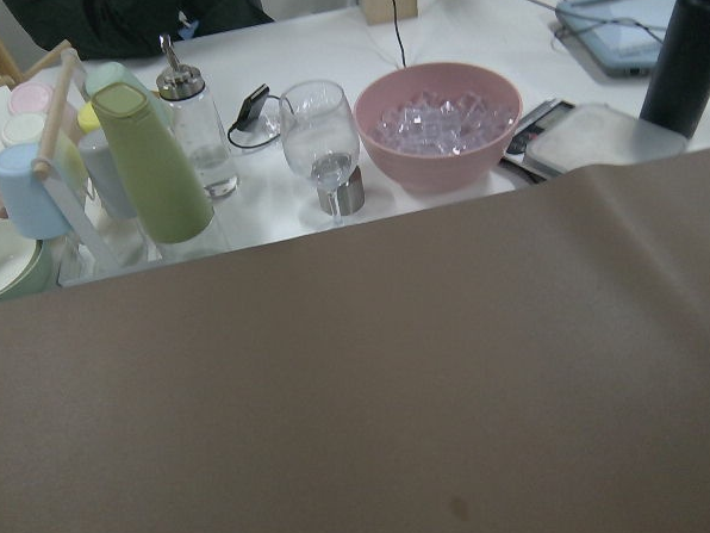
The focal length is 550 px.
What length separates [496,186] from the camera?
2.201 feet

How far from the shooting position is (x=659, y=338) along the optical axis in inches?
16.20

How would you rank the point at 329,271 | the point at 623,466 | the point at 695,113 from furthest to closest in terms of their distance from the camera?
the point at 695,113 → the point at 329,271 → the point at 623,466

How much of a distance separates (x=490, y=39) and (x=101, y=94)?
26.15 inches

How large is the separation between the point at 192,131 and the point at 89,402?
13.49 inches

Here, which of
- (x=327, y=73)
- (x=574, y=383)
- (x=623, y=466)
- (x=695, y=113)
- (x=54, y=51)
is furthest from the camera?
(x=327, y=73)

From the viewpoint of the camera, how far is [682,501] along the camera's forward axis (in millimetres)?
338

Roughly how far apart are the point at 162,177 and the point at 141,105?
68mm

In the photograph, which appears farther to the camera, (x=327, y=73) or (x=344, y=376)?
(x=327, y=73)

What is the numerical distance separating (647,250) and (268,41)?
78.8 cm

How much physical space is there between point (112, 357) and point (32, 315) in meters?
0.103

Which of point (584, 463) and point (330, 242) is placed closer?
point (584, 463)

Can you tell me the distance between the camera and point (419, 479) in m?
0.367

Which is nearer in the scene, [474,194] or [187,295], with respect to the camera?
[187,295]

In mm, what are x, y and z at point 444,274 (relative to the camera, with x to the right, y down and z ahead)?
(77, 7, 475)

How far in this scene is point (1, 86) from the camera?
745 millimetres

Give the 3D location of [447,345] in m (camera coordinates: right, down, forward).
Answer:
(0.072, 0.062, 0.431)

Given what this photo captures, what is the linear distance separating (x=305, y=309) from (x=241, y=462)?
13.4cm

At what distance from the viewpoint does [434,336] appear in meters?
0.437

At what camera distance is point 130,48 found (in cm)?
102.6

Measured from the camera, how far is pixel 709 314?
41.9 centimetres

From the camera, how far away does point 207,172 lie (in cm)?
69.9

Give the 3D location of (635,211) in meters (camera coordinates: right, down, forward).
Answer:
(0.252, -0.049, 0.493)
